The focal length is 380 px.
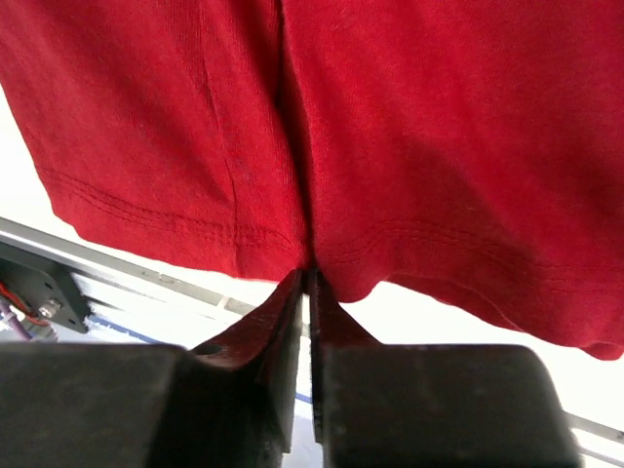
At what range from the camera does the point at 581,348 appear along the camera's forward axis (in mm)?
123

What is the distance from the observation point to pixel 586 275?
0.106 meters

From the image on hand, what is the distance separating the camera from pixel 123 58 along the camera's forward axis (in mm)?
123

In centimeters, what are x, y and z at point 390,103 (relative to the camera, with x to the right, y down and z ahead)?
(1.8, -3.3, 9.8)

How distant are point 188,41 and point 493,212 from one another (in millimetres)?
98

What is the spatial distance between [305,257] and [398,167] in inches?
1.91

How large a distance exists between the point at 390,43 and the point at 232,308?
160 millimetres

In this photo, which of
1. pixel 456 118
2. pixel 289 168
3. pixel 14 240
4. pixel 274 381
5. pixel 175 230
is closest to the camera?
pixel 274 381

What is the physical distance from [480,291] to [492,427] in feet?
0.331

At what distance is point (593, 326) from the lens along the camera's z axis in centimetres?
11.0

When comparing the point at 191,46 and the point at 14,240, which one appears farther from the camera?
the point at 14,240

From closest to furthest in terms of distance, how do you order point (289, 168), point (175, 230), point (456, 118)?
point (456, 118) < point (289, 168) < point (175, 230)

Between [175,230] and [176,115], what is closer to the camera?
[176,115]

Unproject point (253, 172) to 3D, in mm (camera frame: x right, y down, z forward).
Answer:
(-22, -20, 127)

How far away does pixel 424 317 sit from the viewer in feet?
0.524

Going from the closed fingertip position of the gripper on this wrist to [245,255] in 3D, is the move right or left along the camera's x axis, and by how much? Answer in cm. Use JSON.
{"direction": "left", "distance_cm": 2.4}

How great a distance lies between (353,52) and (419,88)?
0.060ft

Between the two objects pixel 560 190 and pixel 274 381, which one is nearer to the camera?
pixel 274 381

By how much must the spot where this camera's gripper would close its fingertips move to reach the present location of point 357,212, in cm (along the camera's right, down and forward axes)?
(1.7, -2.5, -2.9)

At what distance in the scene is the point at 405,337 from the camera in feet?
0.568

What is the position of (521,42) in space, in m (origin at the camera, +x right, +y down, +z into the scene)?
(0.044, -0.042, 0.083)

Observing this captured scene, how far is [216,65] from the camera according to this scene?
0.356 feet

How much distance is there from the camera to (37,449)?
2.9 centimetres

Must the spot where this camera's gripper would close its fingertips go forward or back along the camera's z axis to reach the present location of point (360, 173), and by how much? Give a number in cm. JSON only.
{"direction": "back", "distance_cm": 3.6}

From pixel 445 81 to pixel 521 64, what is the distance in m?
0.017

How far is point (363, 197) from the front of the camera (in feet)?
0.386

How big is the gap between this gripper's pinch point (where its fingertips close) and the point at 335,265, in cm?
2.2
